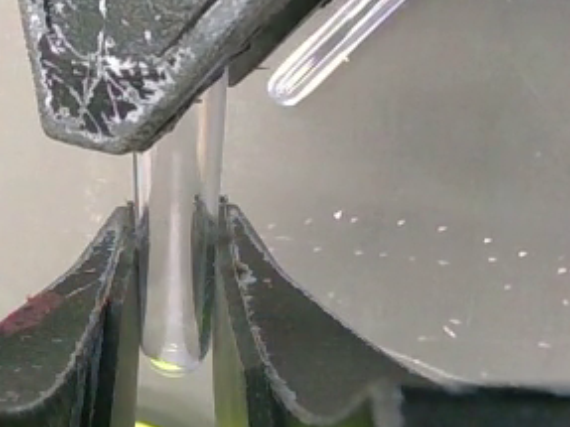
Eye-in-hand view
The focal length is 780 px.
Q: How far from the surface at (x=424, y=26) is the surface at (x=199, y=253)? Measure in inches. No need to be exact. Leave out the unit.
A: 7
Q: What depth would a depth sensor at the camera report for the surface at (x=143, y=380)? Measure in inches. No need to be exact. Leave out the unit.
A: 12
Q: delta depth the surface at (x=263, y=191) vs the surface at (x=142, y=292)? Measure in inches. No need to be exact. Leave out the unit.
A: 6
Q: Which is closer to the camera if you compare the surface at (x=483, y=145) and the surface at (x=199, y=253)?
A: surface at (x=199, y=253)
Q: Judging from the image, how far is the surface at (x=142, y=292) from the surface at (x=483, y=145)? Measure in inches. No need to be exact. Leave out the unit.
A: 7
Q: Estimate the distance from the camera to the surface at (x=424, y=26). Measure in inches. No need to be exact. Leave out the unit.
A: 11
Q: Tell me the distance from the camera to the surface at (x=4, y=344). Measure in inches. No need to be exact. Leave out the unit.
A: 3
